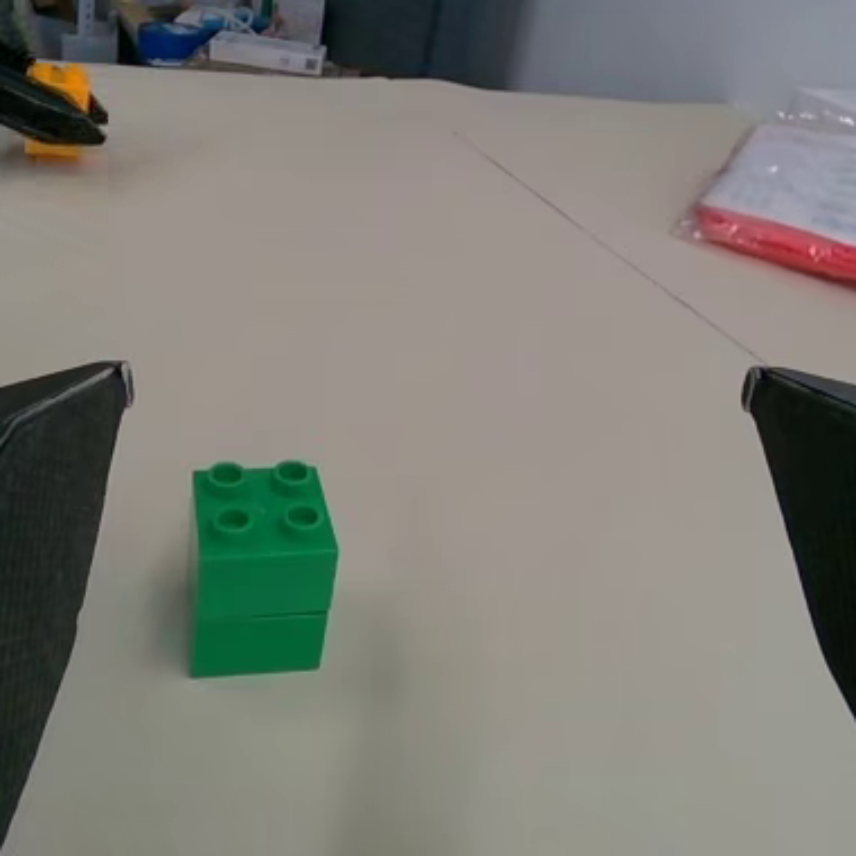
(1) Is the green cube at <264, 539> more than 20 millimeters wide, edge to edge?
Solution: Yep.
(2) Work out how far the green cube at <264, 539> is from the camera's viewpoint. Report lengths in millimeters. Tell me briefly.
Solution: About 200 millimeters from the camera.
